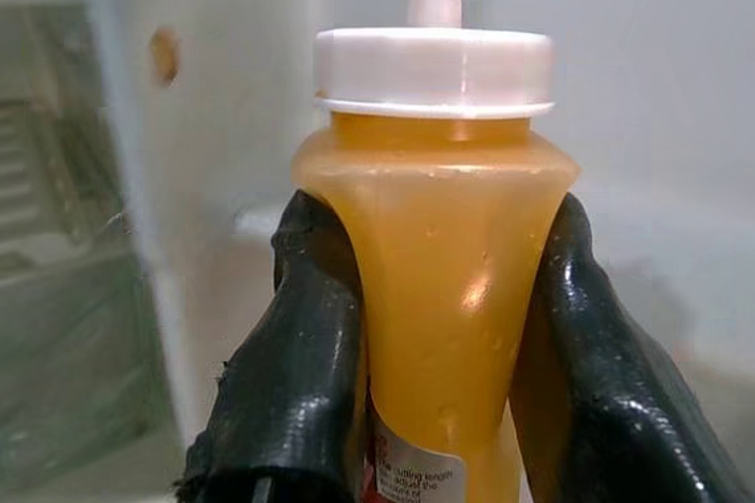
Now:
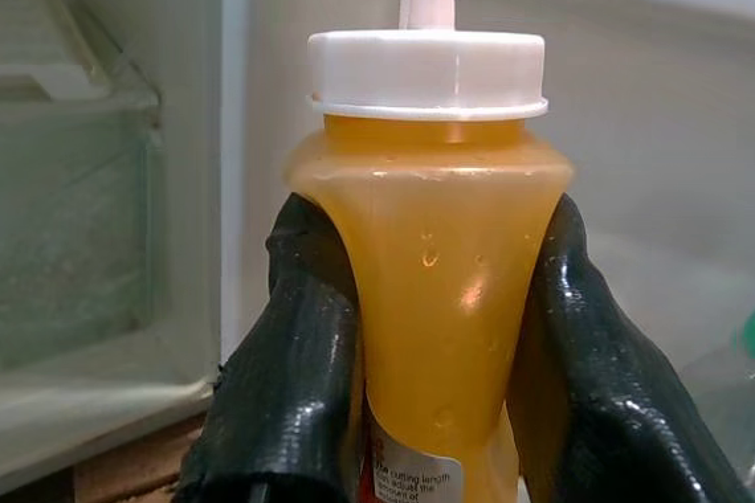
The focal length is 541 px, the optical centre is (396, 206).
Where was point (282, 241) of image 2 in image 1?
on the gripper
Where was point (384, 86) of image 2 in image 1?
moved
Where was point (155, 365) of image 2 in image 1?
[162, 473]
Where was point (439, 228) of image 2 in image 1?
moved
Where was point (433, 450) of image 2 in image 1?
moved
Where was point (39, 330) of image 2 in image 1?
[51, 450]
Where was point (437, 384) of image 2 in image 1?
moved
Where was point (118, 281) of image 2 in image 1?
[122, 396]
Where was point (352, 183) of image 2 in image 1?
moved
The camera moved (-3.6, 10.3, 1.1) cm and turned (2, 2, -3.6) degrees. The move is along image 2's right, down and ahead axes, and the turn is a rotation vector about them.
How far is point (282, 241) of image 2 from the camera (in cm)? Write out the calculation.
Match in image 1: it moves with the camera, so can't triangulate
Depth by eye ≈ 7.3 cm
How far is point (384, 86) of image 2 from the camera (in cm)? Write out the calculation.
Match in image 1: it moved, so can't triangulate
Depth by eye ≈ 6.7 cm
